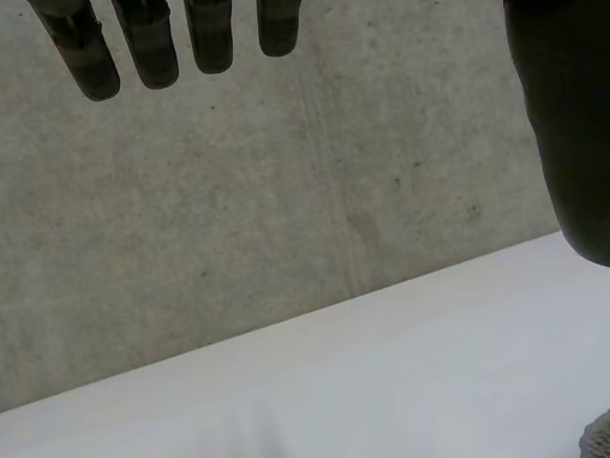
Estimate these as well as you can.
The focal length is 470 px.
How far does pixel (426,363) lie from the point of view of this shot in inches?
Around 18.0 in.

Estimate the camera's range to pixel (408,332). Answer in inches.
Around 21.2 in.

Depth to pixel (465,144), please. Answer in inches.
Around 28.5 in.

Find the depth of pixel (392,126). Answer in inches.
Around 27.3 in.

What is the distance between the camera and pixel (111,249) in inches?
Around 24.8 in.

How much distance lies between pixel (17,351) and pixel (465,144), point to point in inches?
Around 27.6 in.

